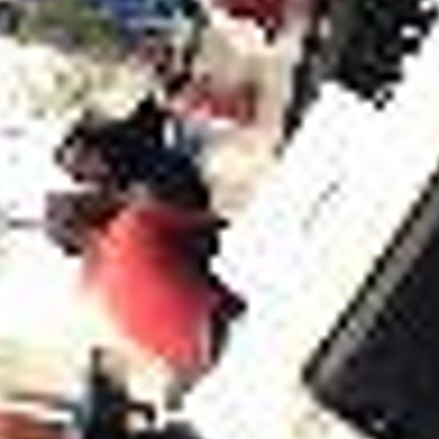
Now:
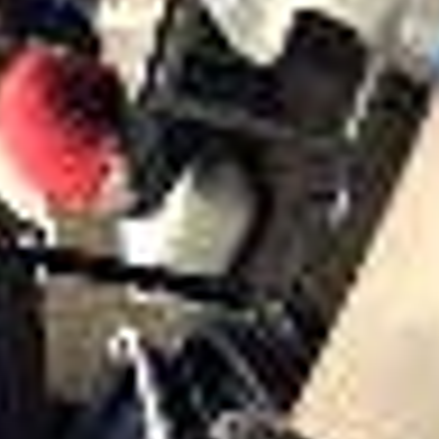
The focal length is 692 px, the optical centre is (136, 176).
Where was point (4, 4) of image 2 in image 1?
[108, 150]
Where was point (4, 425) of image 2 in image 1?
out of view
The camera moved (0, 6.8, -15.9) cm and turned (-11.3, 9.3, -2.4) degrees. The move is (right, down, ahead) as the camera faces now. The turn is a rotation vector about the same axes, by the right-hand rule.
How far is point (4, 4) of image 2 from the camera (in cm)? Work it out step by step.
Match in image 1: (108, 150)
Lens distortion: small
With the camera's turn undone = (108, 150) rotated by (11.3, -9.3, 2.4) degrees = (-5, 5)
Disparity in x = -5 - 4 = -9 px, too small to triangulate
Estimated depth ~ 263.4 cm
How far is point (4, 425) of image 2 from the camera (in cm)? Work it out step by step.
Match in image 1: out of view, so can't triangulate
Estimated depth ~ 80.4 cm
